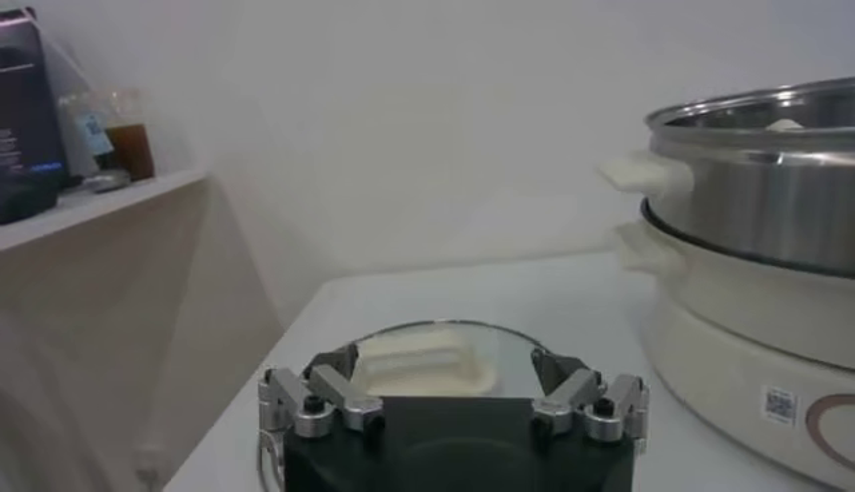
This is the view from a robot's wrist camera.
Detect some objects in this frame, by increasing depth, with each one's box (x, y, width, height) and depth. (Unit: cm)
- white electric steamer pot: [600, 79, 255, 410], 25.1 cm
- glass pot lid: [337, 320, 247, 78], 37.1 cm
- black box: [0, 9, 68, 214], 66.1 cm

